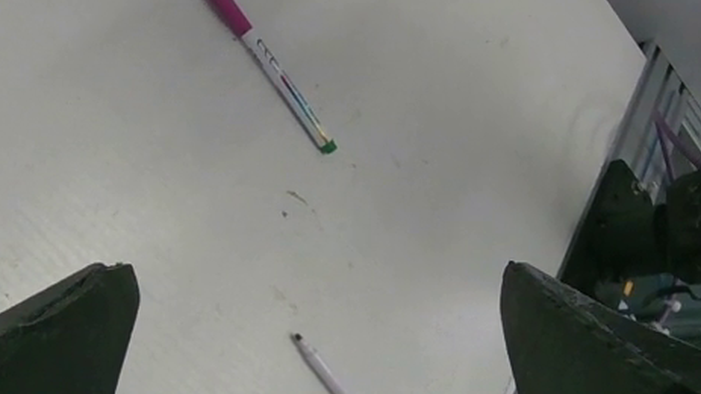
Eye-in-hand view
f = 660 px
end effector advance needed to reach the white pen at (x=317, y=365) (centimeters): 10
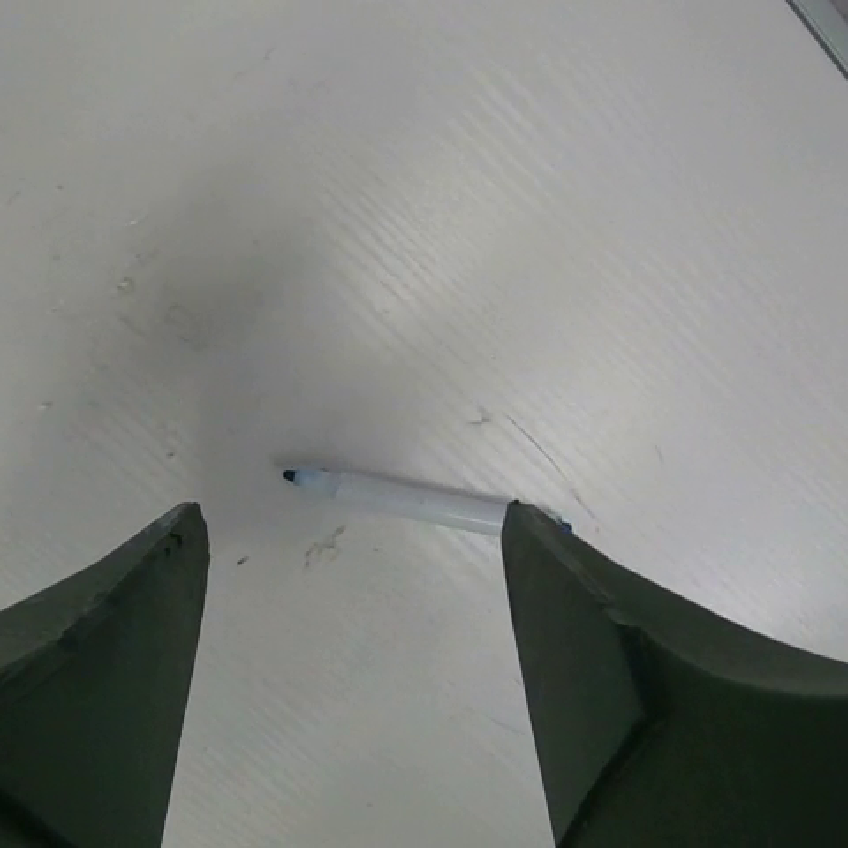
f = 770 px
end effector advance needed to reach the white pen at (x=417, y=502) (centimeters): 5
